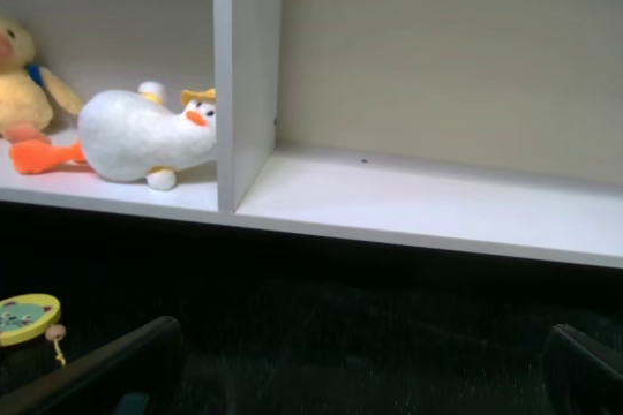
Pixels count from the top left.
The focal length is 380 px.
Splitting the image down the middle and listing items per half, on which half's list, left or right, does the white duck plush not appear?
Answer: right
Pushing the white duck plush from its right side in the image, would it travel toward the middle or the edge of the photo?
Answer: the edge
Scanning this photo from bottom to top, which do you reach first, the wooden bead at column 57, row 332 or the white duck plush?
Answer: the wooden bead
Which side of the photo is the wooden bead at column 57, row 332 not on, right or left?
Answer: right
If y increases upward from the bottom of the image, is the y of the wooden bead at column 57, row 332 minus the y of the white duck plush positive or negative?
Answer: negative
